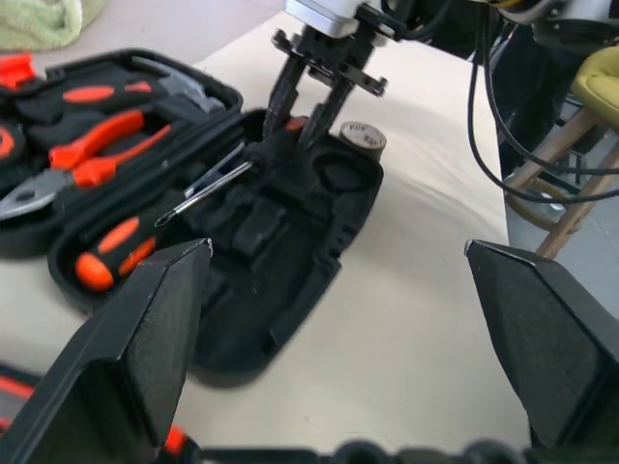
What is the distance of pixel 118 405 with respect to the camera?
0.06 meters

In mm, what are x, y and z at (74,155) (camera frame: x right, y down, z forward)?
(-153, -52, 248)

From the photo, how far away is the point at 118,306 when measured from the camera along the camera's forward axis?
0.218ft

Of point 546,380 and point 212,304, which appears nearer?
point 546,380

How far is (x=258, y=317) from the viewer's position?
8.49 inches

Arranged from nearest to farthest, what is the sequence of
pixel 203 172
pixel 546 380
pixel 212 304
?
pixel 546 380 < pixel 212 304 < pixel 203 172

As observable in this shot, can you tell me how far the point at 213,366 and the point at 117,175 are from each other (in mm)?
144

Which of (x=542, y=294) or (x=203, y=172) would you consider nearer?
(x=542, y=294)

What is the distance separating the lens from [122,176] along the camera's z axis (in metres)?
0.25

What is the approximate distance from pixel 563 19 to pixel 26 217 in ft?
1.19

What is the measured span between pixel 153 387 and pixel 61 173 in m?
0.23

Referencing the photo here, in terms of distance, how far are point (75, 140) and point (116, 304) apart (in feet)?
0.79

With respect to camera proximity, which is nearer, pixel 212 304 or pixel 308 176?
pixel 212 304

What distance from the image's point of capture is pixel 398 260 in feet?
0.95

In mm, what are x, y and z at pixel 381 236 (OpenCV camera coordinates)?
(58, 2, 304)

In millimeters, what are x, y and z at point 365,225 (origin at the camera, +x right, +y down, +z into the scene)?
(45, -7, 308)

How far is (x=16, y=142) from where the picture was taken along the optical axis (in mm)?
248

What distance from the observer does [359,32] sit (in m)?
0.24

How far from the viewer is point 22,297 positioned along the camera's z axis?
7.72 inches

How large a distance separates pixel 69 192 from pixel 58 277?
64 mm

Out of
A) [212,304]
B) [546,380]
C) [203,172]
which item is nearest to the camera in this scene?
[546,380]

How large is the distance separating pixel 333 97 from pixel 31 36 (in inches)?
12.79

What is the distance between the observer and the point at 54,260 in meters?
0.20
